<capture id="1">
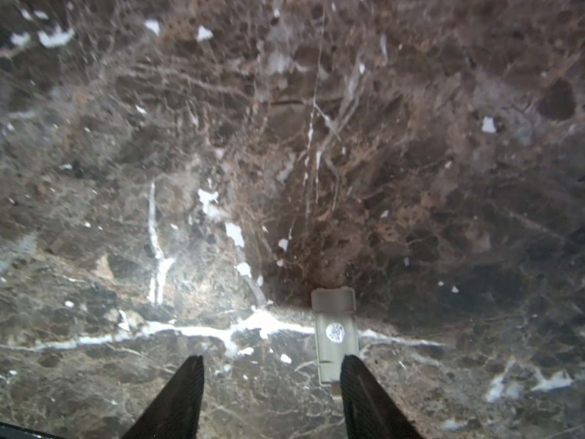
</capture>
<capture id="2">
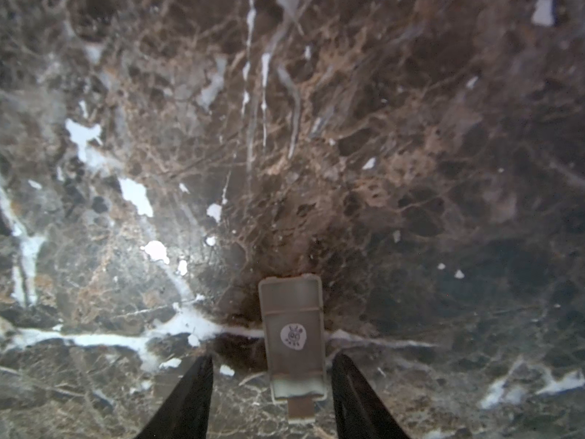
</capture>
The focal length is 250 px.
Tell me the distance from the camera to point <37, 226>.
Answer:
84 mm
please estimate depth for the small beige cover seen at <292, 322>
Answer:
97 mm
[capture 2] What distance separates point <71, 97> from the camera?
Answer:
75 mm
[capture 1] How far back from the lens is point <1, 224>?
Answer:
141 mm
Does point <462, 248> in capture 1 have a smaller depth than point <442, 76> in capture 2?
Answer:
no
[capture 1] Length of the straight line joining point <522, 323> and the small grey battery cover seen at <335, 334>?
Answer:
98 mm
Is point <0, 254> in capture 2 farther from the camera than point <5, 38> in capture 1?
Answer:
no
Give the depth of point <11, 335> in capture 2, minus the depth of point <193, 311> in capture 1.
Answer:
-52 mm
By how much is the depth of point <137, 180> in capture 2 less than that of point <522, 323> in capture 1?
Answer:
59 mm
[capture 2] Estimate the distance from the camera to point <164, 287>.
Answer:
93 mm
